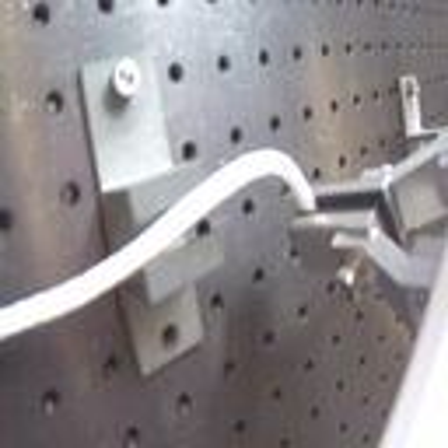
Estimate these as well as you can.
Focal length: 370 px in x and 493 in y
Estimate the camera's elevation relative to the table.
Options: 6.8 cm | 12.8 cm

12.8 cm

